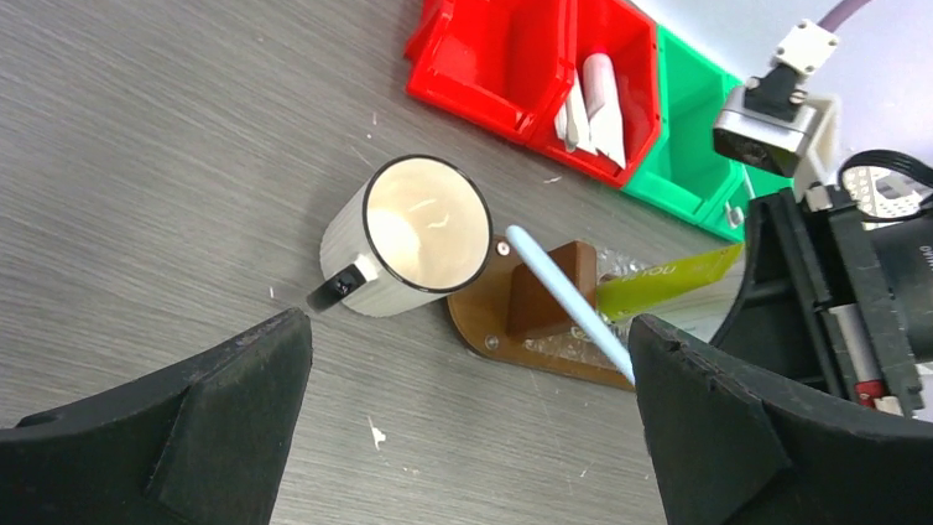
how much to nudge the hand left or right for the mug at pixel (406, 243)
I need it in centimetres. Just the number. Use signs: + is left.
=> 4.6
Robot self-check: advance 39 cm in gripper direction; still short of the mug at pixel (406, 243)?
=> No
